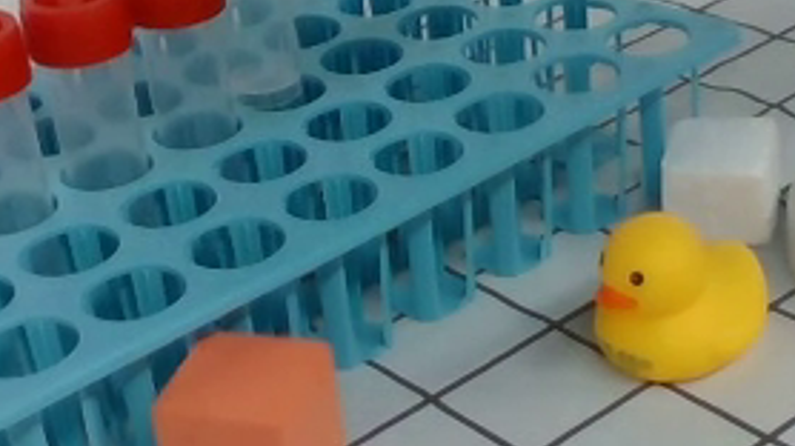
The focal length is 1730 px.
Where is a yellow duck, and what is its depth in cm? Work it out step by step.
Location: (682, 304)
Opposite edges: (601, 291), (769, 309)
Apparent span = √((769 - 601)² + (309 - 291)²) = 169 px
Physical span ≈ 4.8 cm
Depth = focal length · physical span / apparent span = 1730 · 4.8 / 169 = 49.1 cm
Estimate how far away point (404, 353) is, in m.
0.50
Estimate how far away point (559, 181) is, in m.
0.55
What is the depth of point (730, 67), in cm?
65.2
